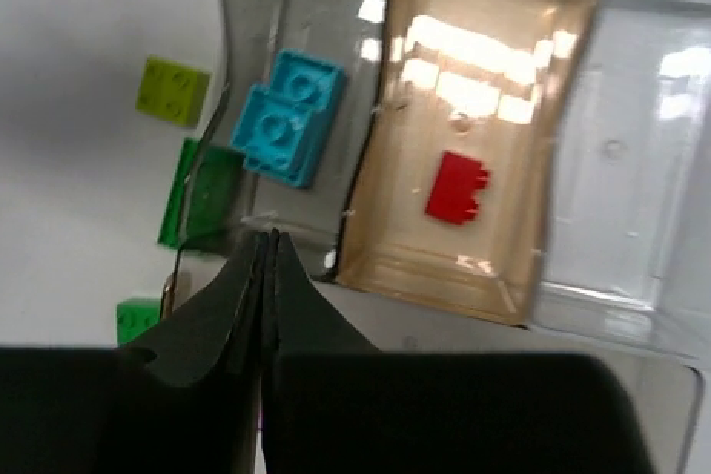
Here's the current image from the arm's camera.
**If this picture were rotated 90 degrees counterclockwise, which of the red lego seen at (464,177) or the yellow-green brick seen at (174,89) would be further left?**
the yellow-green brick

**If a tool must reach the red lego seen at (464,177) from the side facing the yellow-green brick seen at (174,89), is that left or right, from the camera's view?**
left

**If a card slides sideways across the lens and the red lego seen at (464,177) is still visible after the yellow-green brick seen at (174,89) is hidden, which side did the card come from, left or right?**
left

